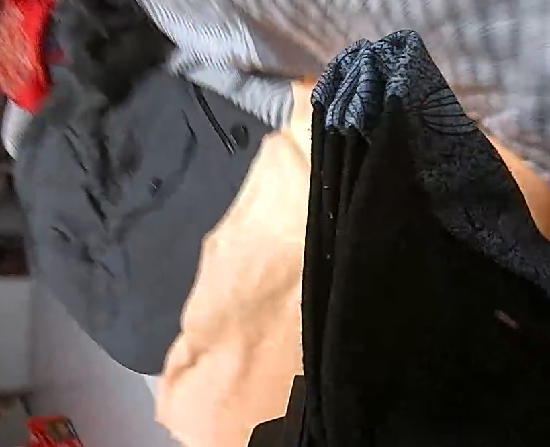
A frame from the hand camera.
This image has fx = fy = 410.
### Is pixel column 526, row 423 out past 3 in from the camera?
Yes

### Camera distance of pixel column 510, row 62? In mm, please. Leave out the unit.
129

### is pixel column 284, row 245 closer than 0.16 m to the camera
No

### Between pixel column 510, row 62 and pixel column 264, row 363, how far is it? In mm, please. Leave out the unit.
301

